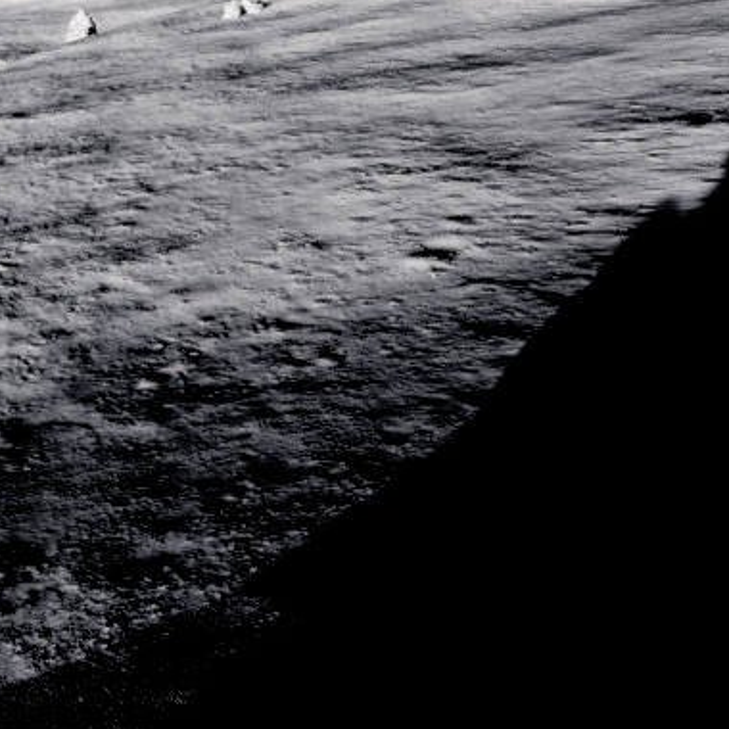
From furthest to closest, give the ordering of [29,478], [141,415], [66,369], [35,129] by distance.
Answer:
[35,129]
[66,369]
[141,415]
[29,478]

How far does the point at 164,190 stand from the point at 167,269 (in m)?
10.5

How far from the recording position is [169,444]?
1266 cm

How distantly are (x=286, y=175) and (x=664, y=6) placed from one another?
45.0 metres

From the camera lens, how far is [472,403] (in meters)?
11.3

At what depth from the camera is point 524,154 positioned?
89.7 ft

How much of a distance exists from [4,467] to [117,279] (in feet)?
35.1

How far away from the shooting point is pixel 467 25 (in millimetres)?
65253

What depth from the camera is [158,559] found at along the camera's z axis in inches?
358

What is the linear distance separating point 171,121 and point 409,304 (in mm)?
36468

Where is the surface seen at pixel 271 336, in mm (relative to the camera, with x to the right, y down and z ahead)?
(-2433, -598, 16655)

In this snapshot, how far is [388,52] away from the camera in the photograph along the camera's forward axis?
193ft

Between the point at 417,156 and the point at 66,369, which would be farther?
the point at 417,156

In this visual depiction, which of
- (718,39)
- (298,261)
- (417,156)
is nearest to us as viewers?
(298,261)

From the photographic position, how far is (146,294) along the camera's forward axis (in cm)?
2094

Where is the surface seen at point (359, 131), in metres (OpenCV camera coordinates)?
(-0.17, -12.18, 35.56)

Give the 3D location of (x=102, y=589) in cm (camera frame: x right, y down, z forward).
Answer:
(-380, 331, 871)

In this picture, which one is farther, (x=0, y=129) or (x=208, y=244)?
(x=0, y=129)

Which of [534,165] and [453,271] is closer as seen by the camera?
[453,271]

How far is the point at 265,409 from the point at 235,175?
2156 centimetres

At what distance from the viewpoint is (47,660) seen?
7717 millimetres

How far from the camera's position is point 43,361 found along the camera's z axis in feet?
58.5

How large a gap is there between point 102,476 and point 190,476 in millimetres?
2020
